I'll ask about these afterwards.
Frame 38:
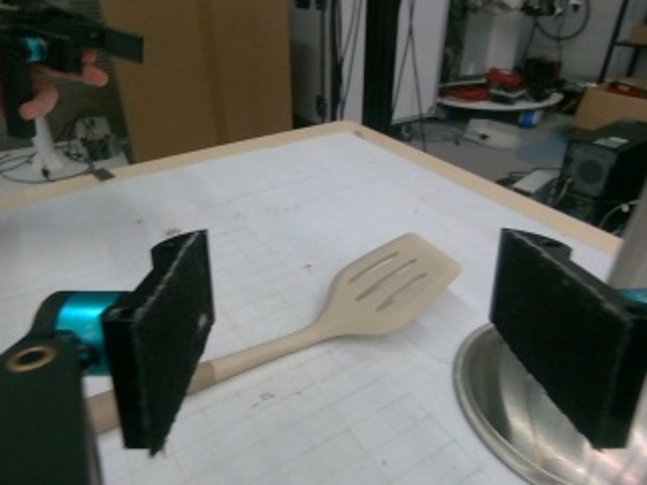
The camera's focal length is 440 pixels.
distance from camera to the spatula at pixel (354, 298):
332 mm
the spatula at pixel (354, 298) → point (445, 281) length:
67 mm
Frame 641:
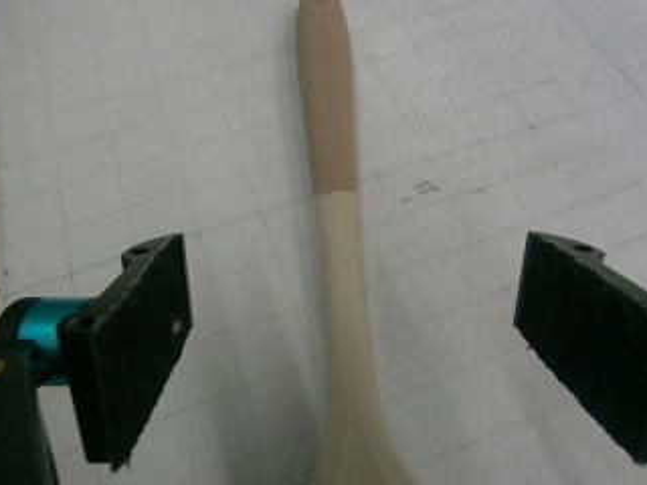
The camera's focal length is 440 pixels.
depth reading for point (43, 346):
70 mm
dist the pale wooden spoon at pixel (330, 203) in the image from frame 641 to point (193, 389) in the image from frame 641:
81 mm
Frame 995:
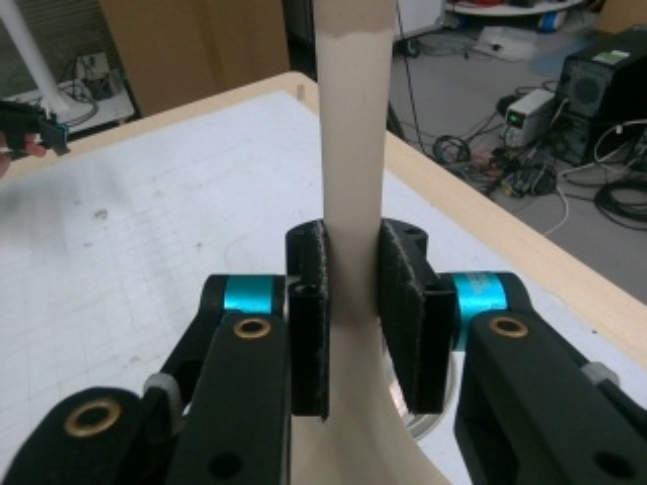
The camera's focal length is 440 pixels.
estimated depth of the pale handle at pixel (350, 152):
95 mm
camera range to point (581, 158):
1541 mm
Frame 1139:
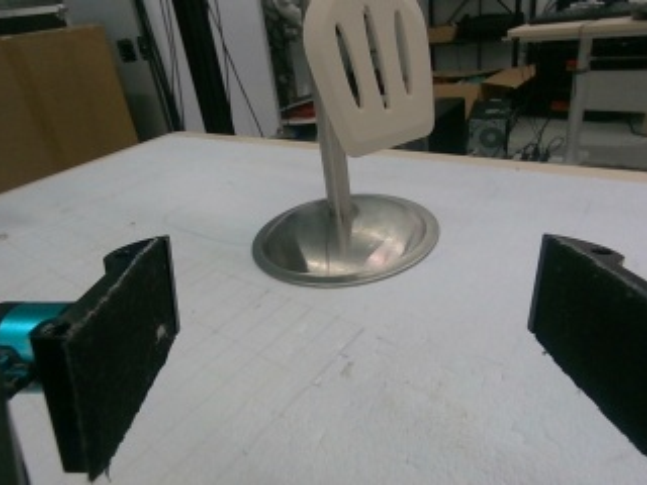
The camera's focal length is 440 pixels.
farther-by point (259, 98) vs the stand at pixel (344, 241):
2289 mm
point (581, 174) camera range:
352 mm
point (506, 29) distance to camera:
2811 mm
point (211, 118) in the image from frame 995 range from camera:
697 mm
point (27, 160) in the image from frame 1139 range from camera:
1745 mm
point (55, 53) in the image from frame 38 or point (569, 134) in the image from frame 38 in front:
point (55, 53) in the image from frame 38
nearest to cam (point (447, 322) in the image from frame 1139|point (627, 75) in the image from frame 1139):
point (447, 322) in the image from frame 1139
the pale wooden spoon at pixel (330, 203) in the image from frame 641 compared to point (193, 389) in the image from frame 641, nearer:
point (193, 389) in the image from frame 641
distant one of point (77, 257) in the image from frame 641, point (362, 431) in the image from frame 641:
point (77, 257) in the image from frame 641
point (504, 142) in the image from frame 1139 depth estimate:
1672 mm
